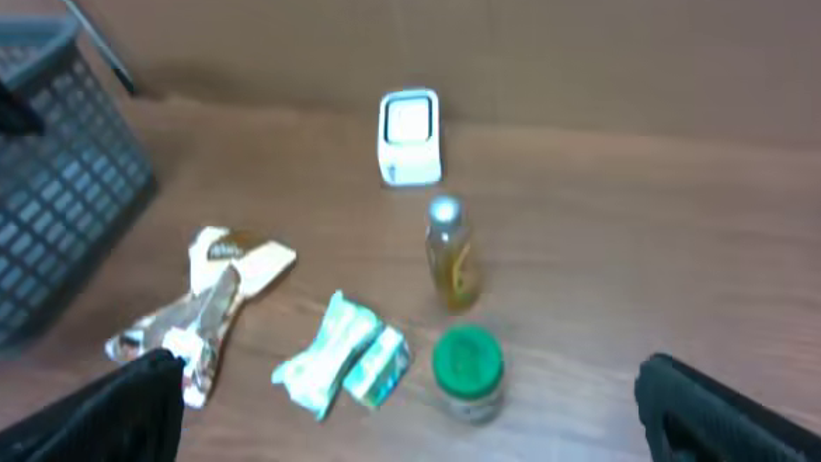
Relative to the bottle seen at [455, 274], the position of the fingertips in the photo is lower.
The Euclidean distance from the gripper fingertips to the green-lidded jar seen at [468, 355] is 343mm.
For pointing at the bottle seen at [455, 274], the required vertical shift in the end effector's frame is down.
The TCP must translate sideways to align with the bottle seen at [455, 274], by 33mm to the right.
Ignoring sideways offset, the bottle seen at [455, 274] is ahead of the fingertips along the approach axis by 333mm.
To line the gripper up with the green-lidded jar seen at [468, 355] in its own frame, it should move 41mm to the right and 228mm down.
